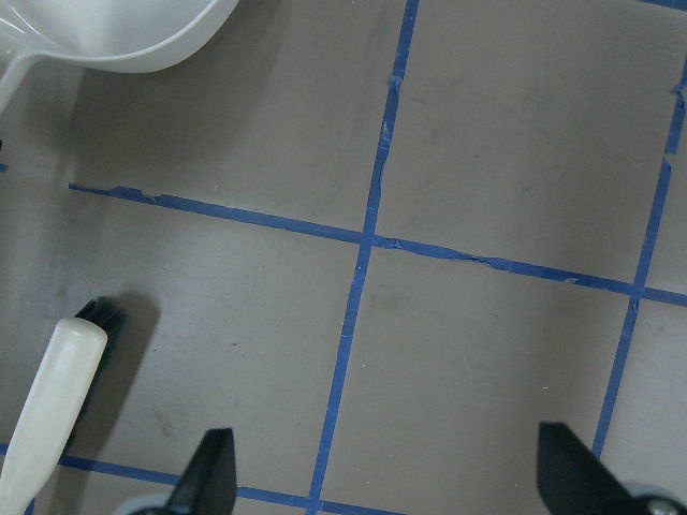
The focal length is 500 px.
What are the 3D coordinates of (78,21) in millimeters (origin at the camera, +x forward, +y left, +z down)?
(394, 212, -187)

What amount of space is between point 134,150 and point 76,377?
7.16 inches

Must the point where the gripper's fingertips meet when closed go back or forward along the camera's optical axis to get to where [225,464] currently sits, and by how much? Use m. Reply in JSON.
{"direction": "back", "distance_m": 0.025}

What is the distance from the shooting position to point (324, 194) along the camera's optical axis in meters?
0.411

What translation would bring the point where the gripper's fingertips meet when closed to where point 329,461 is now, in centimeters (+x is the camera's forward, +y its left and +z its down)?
(27.3, 2.6, 12.0)

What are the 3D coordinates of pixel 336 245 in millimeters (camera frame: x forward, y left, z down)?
(415, 8, -10)

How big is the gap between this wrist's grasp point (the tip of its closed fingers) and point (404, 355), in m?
0.269

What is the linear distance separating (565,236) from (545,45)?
0.156m

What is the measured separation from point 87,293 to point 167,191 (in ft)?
0.360

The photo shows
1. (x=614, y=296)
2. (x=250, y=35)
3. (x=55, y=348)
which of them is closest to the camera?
(x=55, y=348)

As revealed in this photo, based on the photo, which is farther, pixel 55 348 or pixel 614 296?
pixel 614 296

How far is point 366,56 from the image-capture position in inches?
15.76

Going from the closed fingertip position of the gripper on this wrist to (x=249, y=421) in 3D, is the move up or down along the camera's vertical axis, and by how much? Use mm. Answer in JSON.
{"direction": "down", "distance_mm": 83}

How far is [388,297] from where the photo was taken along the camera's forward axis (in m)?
0.420

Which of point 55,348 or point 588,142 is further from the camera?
point 588,142

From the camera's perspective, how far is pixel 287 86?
40.2cm

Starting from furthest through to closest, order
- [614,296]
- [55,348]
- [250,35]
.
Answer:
[614,296], [250,35], [55,348]

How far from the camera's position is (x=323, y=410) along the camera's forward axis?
0.429 m

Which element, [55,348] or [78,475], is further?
[78,475]

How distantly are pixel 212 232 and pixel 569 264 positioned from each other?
0.300m

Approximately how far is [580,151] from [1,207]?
0.478 meters

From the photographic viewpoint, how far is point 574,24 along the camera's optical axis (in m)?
0.400

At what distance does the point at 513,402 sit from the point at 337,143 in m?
0.267

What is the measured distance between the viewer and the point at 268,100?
15.86 inches

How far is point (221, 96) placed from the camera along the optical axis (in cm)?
40.2

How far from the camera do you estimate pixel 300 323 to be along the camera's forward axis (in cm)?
42.1

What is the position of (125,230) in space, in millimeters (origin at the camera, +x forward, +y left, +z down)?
(412, 182, -23)
